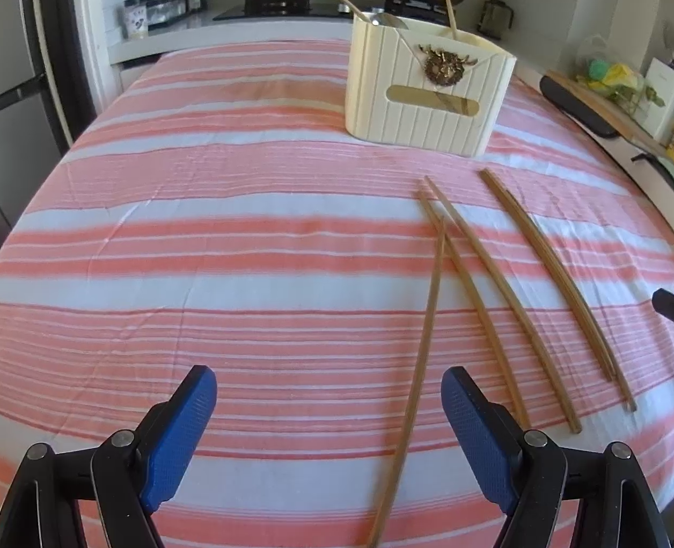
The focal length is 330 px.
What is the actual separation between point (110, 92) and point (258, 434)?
0.836 meters

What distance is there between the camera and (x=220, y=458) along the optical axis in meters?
0.130

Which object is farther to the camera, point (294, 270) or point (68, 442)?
point (294, 270)

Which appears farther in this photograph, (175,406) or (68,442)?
(68,442)

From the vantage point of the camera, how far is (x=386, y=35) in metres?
0.233

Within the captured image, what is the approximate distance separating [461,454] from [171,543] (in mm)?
148

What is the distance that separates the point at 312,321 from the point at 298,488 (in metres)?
0.091

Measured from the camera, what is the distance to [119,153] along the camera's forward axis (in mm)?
280

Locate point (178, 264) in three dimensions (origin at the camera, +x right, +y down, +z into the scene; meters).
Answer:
(-0.103, -0.007, 0.199)

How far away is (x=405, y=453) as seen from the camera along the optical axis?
141 mm

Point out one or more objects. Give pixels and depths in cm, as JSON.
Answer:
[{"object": "cream ribbed utensil holder", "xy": [429, 92], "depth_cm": 27.5}]

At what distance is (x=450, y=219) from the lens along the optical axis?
0.254 meters

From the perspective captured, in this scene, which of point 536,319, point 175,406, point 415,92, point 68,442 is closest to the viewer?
point 175,406

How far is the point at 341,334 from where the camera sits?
0.181 meters

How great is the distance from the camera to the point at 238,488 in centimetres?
12.3

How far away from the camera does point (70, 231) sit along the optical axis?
209mm

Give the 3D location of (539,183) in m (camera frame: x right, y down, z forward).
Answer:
(0.232, -0.104, 0.319)

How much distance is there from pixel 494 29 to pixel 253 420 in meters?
1.443
